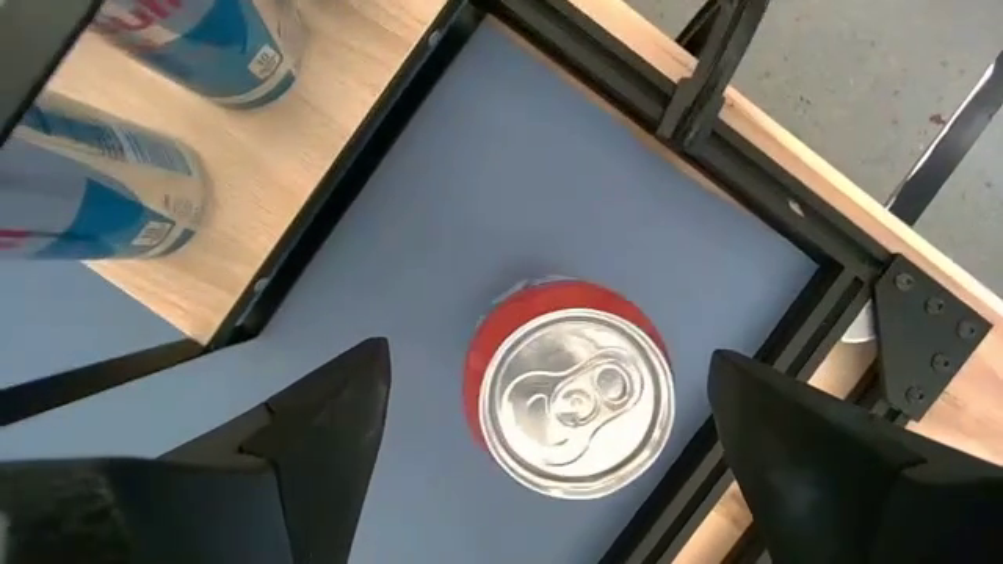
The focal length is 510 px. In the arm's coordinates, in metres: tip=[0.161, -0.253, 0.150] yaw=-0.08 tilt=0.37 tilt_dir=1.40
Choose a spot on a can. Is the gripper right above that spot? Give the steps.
Can: at (569, 394)
Going straight down, the gripper lands at: (541, 354)
Gap right in the image ≈ 0.008 m
Gap up in the image ≈ -0.010 m
Image right, in the arm's axes = (cos(yaw), sin(yaw)) = (cos(-0.08), sin(-0.08)) = (0.997, -0.080)
Image up, in the arm's axes = (-sin(yaw), cos(yaw)) = (0.080, 0.997)
Move = gap right × image right + gap up × image up = 0.008 × (0.997, -0.080) + (-0.010) × (0.080, 0.997) = (0.007, -0.011) m
New position = tip + move = (0.161, -0.253) + (0.007, -0.011) = (0.168, -0.264) m
Distance to move = √(0.007² + (-0.011)²) = 0.013 m
Lined up (within 0.02 m)? 0.013 < 0.02, so yes
